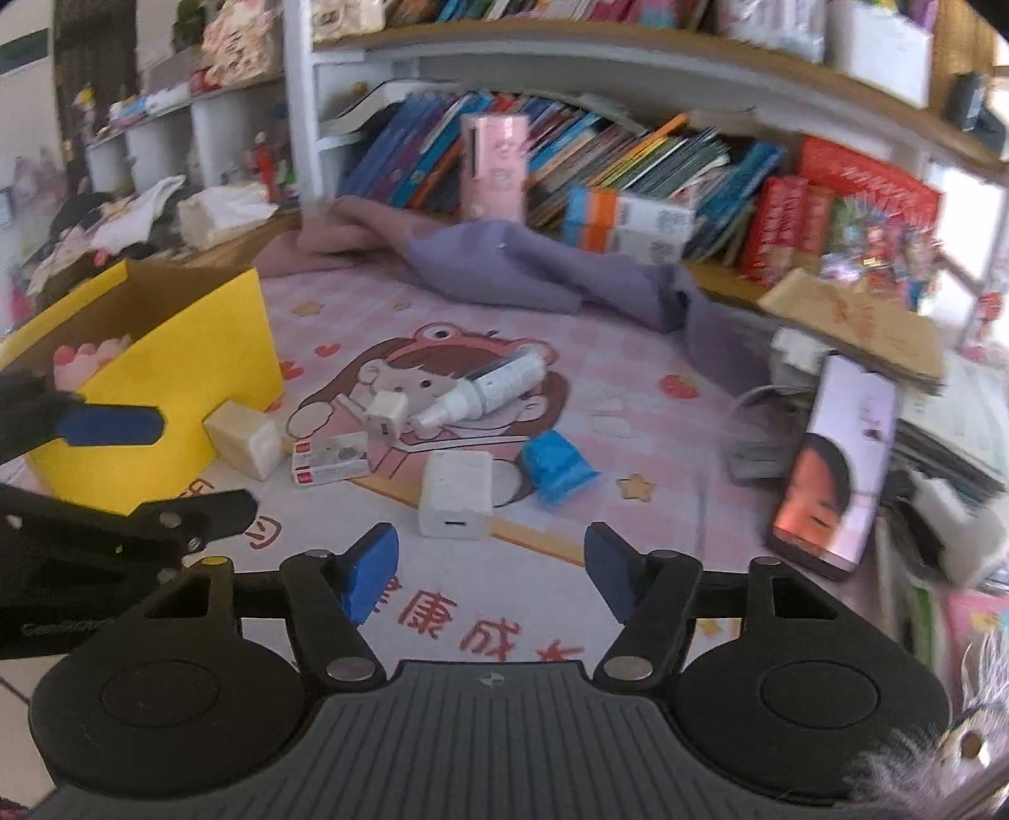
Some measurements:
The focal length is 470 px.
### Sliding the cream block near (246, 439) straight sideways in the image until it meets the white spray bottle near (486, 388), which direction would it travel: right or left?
right

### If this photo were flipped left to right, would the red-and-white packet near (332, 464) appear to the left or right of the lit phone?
right

